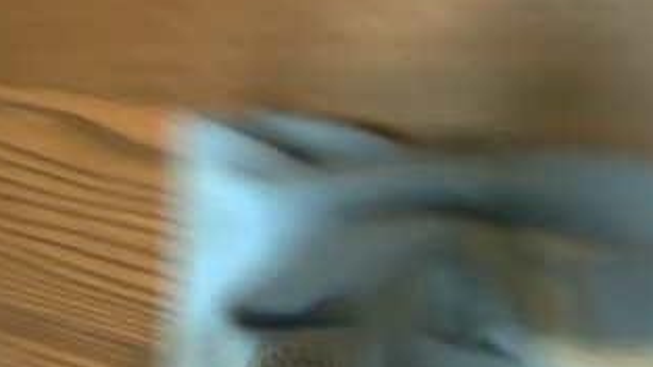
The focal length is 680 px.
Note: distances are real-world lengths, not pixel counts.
Question: Please give distance of point (117, 357) from point (243, 280). Reply in plain English.
Answer: Roughly 53 mm.

Question: What's the depth of point (226, 251) in this frame? Reply in plain English.
Answer: Its depth is about 186 mm.

Question: Is the separation between point (434, 94) and the camera under 300 mm? Reply YES or NO.
Answer: YES

